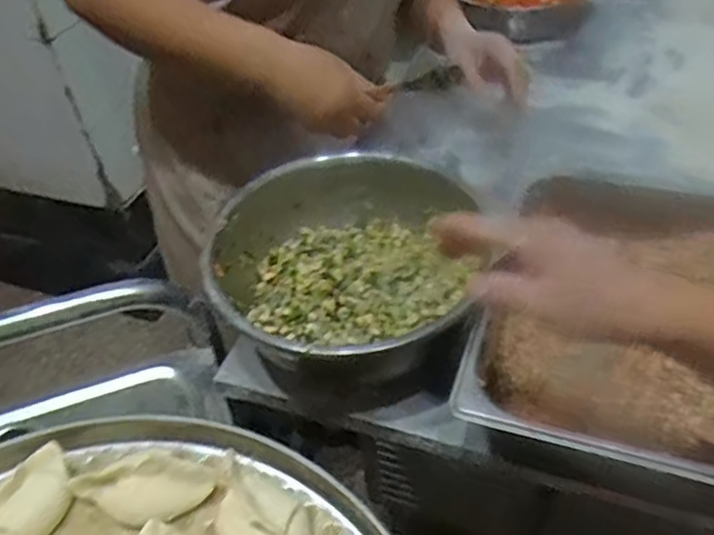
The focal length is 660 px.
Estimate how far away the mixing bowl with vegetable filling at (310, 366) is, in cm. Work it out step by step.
Edge pixels: (210, 303), (472, 303)
Real size ≈ 26.4 cm
Apparent size = 472 - 210 = 262 px
Depth = focal length × real size / apparent size = 660 × 26.4 / 262 = 66.5 cm
